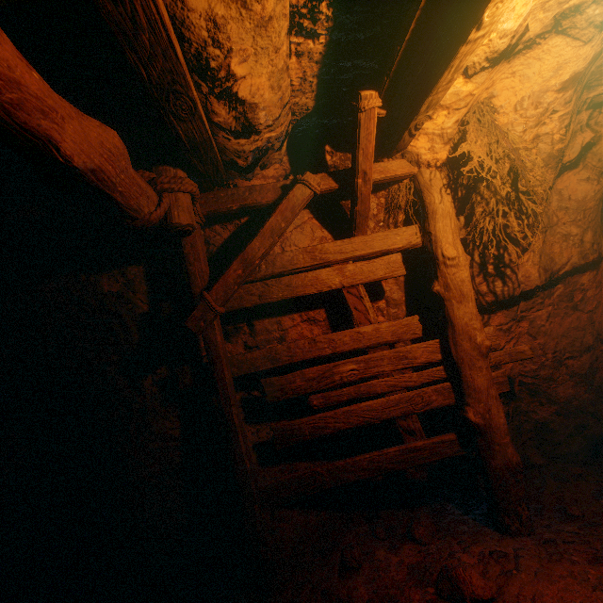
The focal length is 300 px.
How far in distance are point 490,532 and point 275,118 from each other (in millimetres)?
4543

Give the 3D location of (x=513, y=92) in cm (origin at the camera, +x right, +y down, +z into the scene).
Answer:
(205, -202, 291)

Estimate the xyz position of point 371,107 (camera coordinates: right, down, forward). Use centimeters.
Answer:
(58, -161, 251)

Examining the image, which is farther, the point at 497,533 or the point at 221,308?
the point at 497,533

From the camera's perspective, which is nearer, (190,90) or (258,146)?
(190,90)

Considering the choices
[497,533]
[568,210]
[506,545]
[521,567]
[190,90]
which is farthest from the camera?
[568,210]

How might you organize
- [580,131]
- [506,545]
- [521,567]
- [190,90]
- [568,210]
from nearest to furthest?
[190,90], [521,567], [506,545], [580,131], [568,210]

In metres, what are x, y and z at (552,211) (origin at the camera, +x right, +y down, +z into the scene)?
(3.17, -1.13, 3.80)

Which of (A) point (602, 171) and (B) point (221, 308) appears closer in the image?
(B) point (221, 308)

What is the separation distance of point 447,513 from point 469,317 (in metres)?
2.43

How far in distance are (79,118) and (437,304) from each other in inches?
146

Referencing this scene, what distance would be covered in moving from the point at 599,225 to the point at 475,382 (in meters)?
2.91

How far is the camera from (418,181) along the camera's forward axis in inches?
128

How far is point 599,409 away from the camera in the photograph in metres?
4.23

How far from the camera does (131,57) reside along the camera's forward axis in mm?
1595

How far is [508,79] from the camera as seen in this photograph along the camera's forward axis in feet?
9.36

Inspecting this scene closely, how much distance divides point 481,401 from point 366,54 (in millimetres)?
3263

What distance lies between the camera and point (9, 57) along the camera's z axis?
1.14m

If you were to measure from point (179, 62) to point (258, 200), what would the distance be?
145 centimetres

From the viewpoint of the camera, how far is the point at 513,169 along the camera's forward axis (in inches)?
117

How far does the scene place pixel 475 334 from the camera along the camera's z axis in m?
3.06

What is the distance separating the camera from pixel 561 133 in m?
3.10

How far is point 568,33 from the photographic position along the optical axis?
2.49 m
